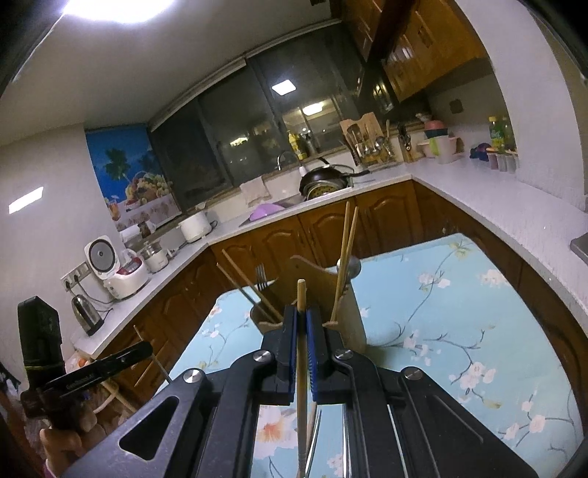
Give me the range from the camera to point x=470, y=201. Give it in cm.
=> 49.0 centimeters.
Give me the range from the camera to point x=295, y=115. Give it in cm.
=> 159.1 centimeters.
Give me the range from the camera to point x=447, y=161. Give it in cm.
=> 95.0 centimeters.
